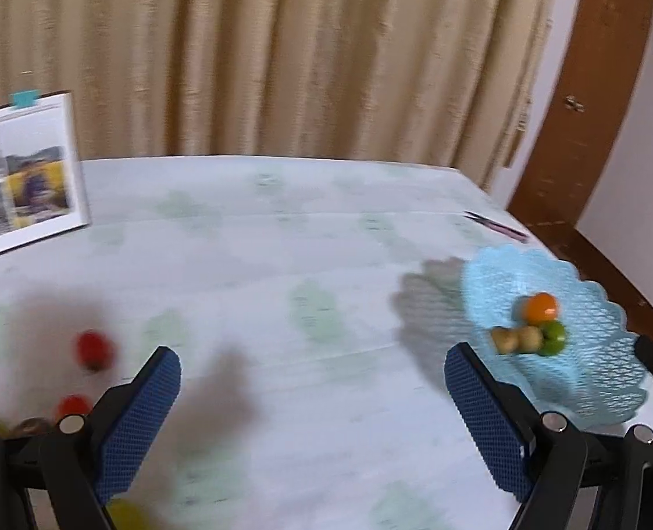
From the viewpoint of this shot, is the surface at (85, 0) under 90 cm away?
Yes.

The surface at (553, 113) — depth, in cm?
131.1 cm.

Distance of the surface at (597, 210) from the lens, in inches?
77.1 in.

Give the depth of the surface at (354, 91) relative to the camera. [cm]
81.1 cm.

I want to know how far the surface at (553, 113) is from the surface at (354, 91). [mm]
1149 mm.

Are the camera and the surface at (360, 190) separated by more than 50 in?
No.

